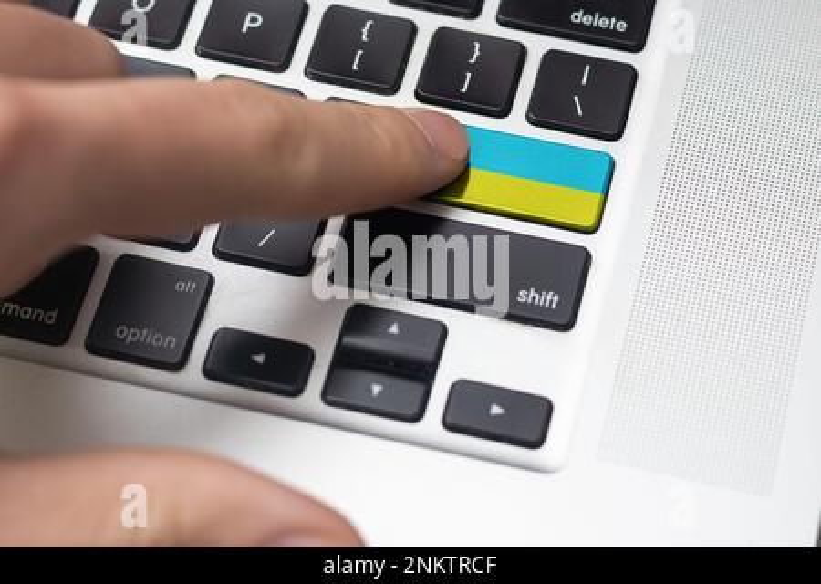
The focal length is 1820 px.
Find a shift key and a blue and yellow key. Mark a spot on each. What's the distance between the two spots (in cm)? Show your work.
Shift key: pixel (467, 267), depth ≈ 28.7 cm
Blue and yellow key: pixel (533, 181), depth ≈ 29.3 cm
Offset across the image ≈ 1.8 cm
Depth offset = 29.3 - 28.7 = 0.6 cm
Straight-line distance = sqrt(offset across the image^2 + depth offset^2) = sqrt(1.8^2 + 0.6^2) = 1.9 cm
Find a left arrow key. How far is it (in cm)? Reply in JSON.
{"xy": [258, 362], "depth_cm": 28.3}
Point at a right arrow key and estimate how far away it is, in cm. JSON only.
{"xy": [498, 415], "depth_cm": 27.8}
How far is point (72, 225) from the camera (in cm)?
25.7
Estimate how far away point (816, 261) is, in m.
0.289
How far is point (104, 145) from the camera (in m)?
0.250
